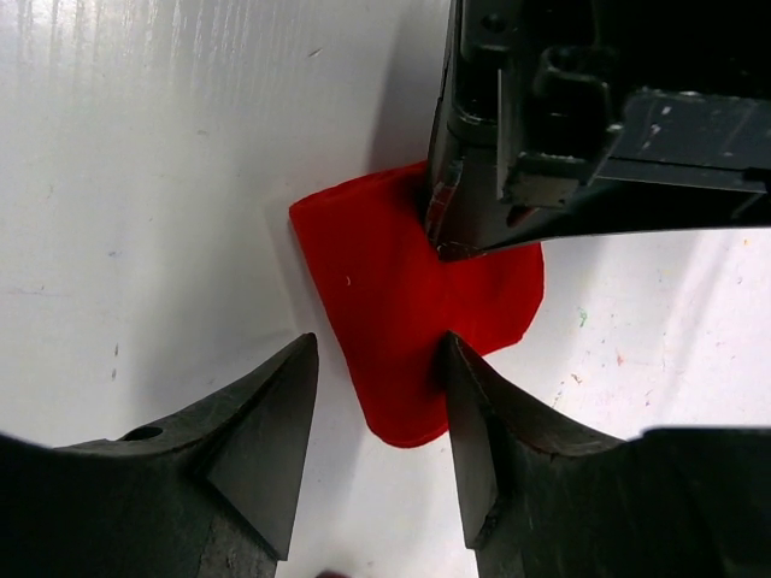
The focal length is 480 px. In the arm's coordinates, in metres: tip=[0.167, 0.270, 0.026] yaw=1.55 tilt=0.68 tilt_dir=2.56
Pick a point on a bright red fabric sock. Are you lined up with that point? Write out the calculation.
Bright red fabric sock: pixel (392, 298)
Where the gripper would land, going straight down: (378, 345)
Offset right in the image ~ 0.004 m
Offset up in the image ~ 0.016 m
Image right, in the arm's axes = (cos(yaw), sin(yaw)) = (cos(1.55), sin(1.55)) = (0.021, 1.000)
Image up, in the arm's axes = (-sin(yaw), cos(yaw)) = (-1.000, 0.021)
Move = offset right * image right + offset up * image up = 0.004 * (0.021, 1.000) + 0.016 * (-1.000, 0.021) = (-0.016, 0.004) m
Goal = tip + move = (0.167, 0.270) + (-0.016, 0.004) = (0.151, 0.274) m
Distance to move = sqrt((-0.016)**2 + 0.004**2) = 0.016 m
Lined up (within 0.02 m)? 0.016 < 0.02, so yes
